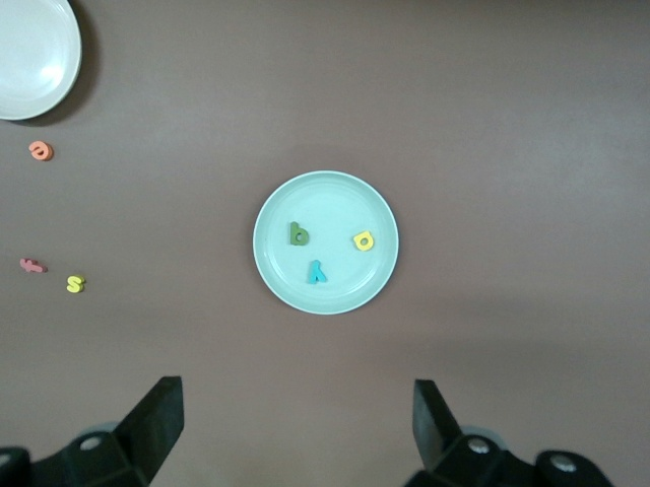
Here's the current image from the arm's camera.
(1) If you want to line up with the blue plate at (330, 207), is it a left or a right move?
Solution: That's right.
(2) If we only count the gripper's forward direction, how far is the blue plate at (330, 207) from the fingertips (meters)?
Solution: Around 0.395 m forward.
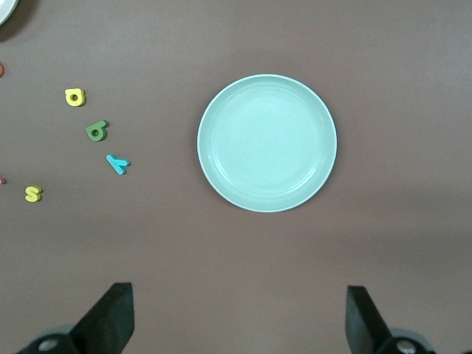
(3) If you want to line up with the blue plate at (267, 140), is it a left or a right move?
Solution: That's right.
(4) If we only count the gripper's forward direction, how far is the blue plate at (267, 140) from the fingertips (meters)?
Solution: Around 0.380 m forward.
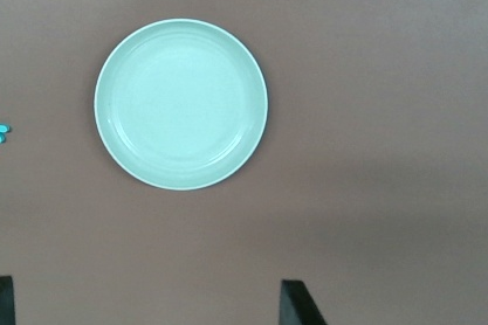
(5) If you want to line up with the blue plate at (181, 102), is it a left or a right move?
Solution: That's right.
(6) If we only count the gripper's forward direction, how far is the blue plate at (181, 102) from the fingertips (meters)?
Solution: Around 0.381 m forward.
